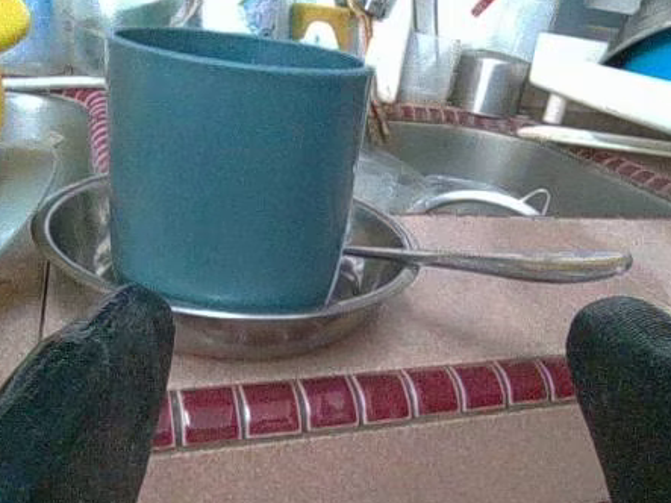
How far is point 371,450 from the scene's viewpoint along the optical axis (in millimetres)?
206

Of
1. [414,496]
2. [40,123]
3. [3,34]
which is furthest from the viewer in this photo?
[40,123]

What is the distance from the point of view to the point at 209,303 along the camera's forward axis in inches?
7.53

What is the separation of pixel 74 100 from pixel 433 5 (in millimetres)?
439

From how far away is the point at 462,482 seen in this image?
0.232m

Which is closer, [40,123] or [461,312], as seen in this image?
[461,312]

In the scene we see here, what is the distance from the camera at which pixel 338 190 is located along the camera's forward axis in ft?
0.607

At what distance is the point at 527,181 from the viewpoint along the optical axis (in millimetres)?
703

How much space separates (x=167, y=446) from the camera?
0.581 feet

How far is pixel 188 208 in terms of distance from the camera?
18.0cm

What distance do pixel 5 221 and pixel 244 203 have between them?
7.8 cm

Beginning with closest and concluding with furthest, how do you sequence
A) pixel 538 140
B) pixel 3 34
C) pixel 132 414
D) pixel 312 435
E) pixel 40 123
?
pixel 132 414 → pixel 3 34 → pixel 312 435 → pixel 40 123 → pixel 538 140

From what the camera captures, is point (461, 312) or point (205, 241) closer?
point (205, 241)

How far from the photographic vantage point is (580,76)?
0.679 m

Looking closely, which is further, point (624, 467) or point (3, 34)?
point (3, 34)

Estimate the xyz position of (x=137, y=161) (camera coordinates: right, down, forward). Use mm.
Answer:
(-59, -27, 182)

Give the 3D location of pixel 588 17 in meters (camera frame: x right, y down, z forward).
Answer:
(0.311, -0.287, 0.776)

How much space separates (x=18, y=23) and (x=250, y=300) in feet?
0.333

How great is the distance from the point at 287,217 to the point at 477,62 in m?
0.631

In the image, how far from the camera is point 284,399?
19.7 cm

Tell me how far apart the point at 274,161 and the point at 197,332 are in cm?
6.0

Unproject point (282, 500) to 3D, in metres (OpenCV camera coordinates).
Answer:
(-0.018, 0.085, 0.202)

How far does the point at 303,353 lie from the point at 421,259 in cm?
5.7
